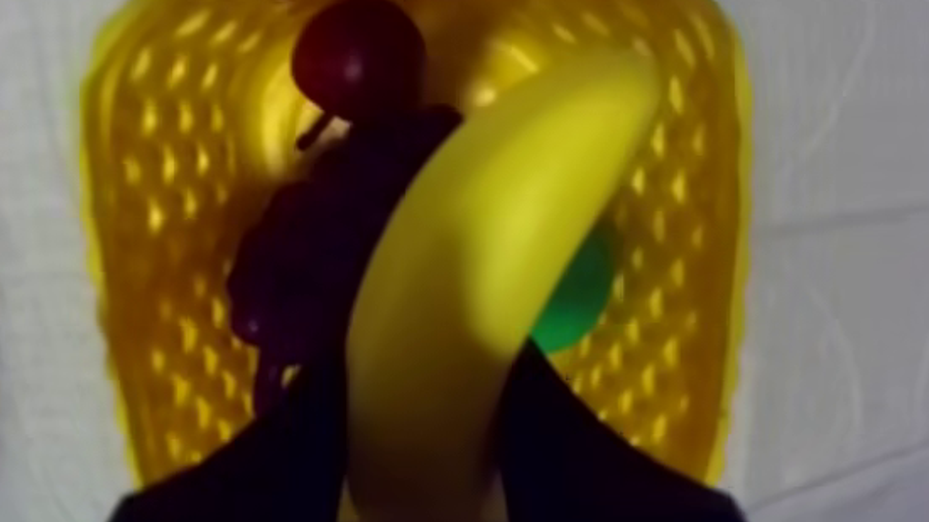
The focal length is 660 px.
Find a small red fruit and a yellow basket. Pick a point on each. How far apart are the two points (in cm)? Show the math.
Small red fruit: pixel (358, 53), depth ≈ 21.0 cm
Yellow basket: pixel (151, 114), depth ≈ 17.4 cm
Offset across the image ≈ 6.1 cm
Depth offset = 21.0 - 17.4 = 3.6 cm
Total distance = √(offset across the image² + depth offset²) = √(6.1² + 3.6²) = 7.1 cm
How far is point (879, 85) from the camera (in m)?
0.282
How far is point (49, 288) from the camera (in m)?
0.254
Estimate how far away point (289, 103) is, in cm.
24.6
